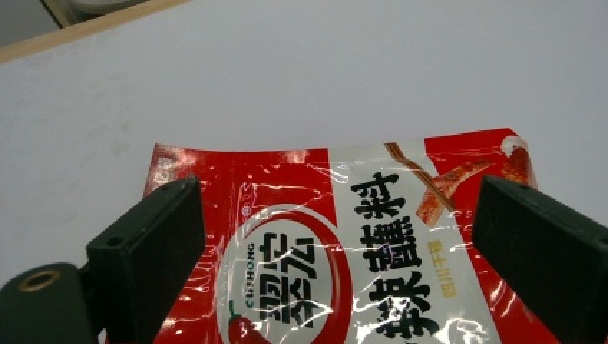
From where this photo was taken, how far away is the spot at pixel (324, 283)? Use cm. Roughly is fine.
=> 15cm
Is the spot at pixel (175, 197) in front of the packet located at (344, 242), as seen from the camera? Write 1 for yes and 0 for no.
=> 1
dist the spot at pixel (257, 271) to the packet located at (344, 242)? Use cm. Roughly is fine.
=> 5cm
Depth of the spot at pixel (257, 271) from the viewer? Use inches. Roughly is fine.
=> 6in
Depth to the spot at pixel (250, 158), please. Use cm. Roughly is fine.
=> 19cm
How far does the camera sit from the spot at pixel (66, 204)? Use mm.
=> 189mm
